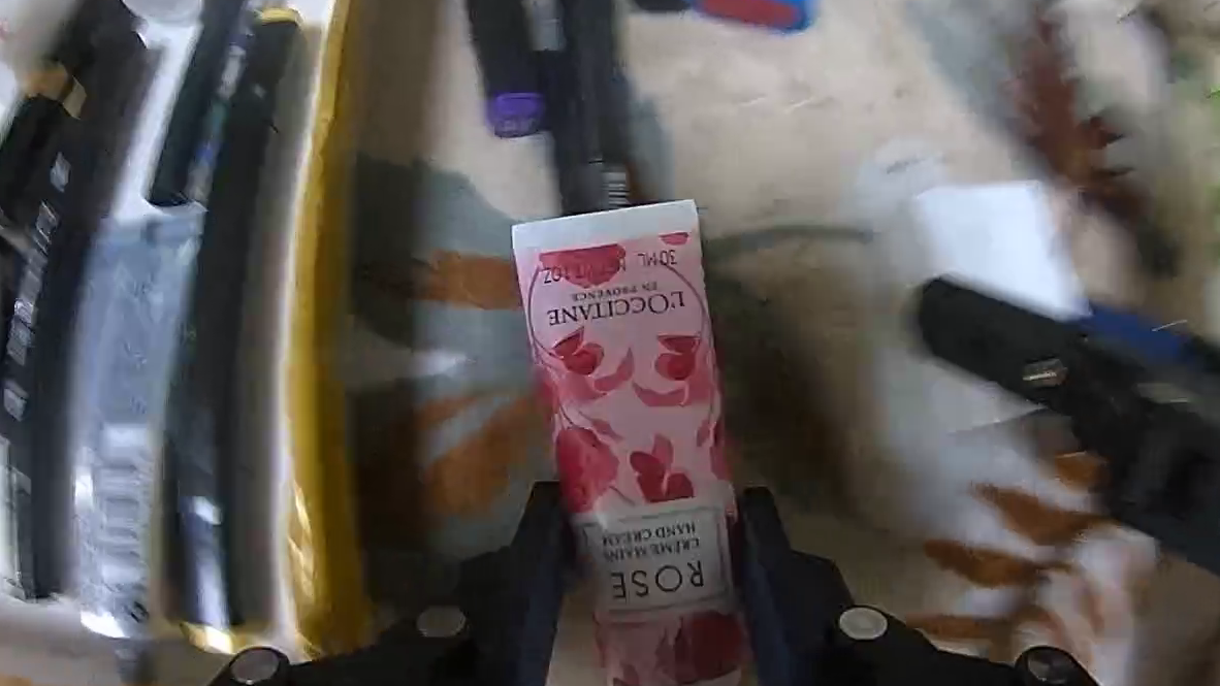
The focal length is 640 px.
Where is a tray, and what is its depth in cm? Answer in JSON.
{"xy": [319, 217], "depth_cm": 10.5}
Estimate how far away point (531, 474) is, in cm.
13.1
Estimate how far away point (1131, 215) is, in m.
0.184
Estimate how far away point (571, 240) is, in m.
0.116
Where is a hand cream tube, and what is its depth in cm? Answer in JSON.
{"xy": [634, 423], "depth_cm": 11.2}
